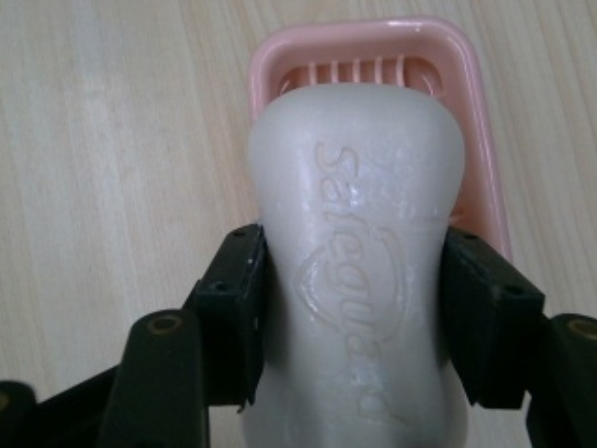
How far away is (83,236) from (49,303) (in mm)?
30

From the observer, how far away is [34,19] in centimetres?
18.0

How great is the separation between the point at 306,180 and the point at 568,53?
7.03 inches

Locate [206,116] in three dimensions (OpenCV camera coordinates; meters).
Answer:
(-0.040, -0.046, 0.176)

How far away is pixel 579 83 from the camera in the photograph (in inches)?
7.06

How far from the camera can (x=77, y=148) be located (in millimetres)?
174

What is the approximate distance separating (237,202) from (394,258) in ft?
0.371

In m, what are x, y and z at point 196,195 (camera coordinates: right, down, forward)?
(-0.043, -0.012, 0.173)

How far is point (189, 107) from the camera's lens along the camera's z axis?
177mm

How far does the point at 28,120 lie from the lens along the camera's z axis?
175 millimetres

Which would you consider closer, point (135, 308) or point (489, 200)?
point (489, 200)

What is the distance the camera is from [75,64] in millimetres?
178

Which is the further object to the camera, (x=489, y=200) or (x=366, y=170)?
(x=489, y=200)

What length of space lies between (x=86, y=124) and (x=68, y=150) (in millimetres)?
14

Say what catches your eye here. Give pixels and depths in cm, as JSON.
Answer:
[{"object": "white soap bar", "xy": [357, 243], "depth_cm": 6.9}, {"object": "pink slatted soap dish", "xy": [474, 122], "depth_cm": 14.5}]

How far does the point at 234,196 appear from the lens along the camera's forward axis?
0.568ft

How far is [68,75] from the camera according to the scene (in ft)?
0.582

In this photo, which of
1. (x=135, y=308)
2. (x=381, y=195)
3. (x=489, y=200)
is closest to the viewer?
(x=381, y=195)
